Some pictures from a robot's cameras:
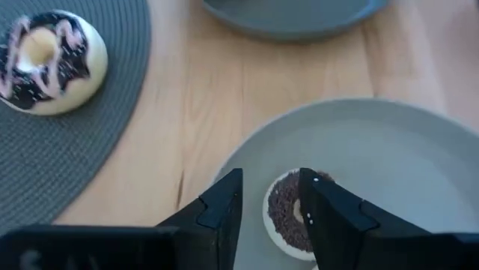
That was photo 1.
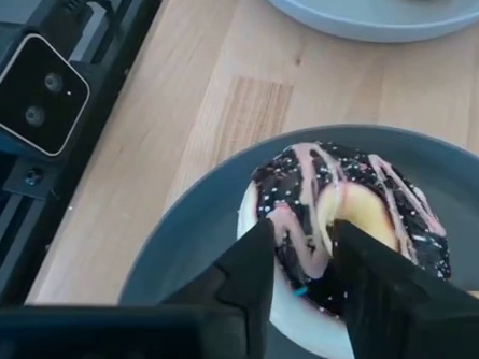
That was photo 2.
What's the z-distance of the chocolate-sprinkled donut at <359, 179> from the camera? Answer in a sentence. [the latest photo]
The chocolate-sprinkled donut at <359, 179> lies at roughly 11.7 cm from the camera.

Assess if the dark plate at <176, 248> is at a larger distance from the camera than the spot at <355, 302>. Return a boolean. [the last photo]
True

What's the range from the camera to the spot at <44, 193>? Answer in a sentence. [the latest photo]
The spot at <44, 193> is at a depth of 17.7 cm.

